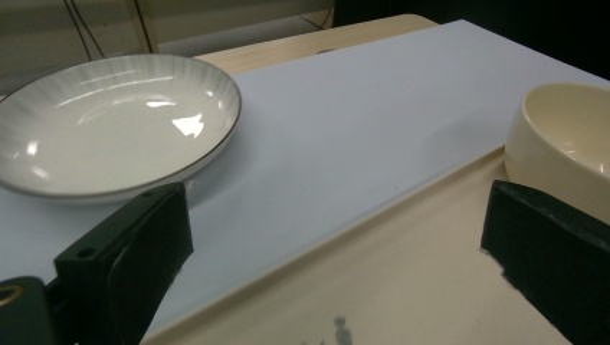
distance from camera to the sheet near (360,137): 28 cm
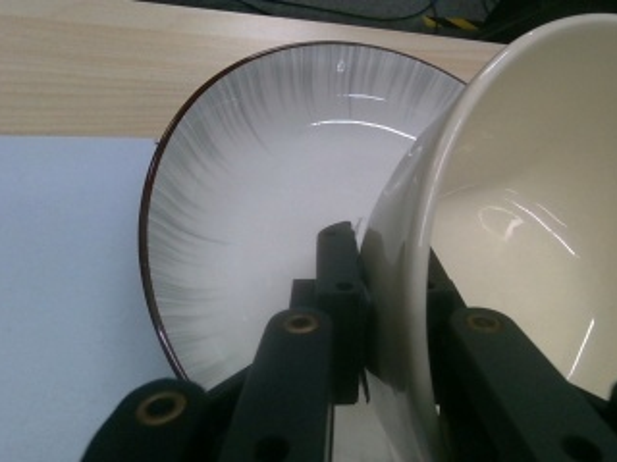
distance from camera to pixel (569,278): 13 cm
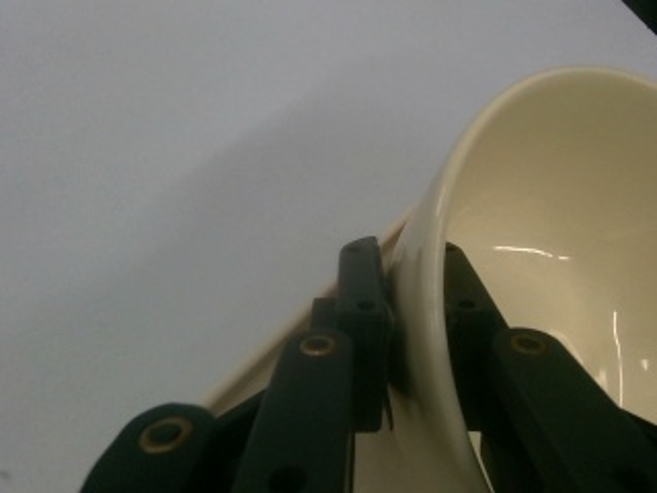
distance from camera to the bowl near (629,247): 12 cm
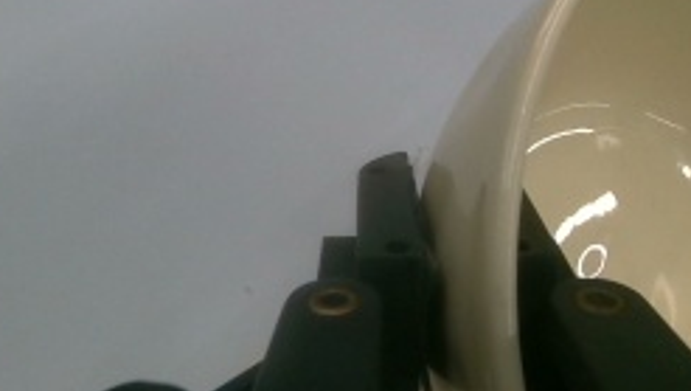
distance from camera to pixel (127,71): 19 cm
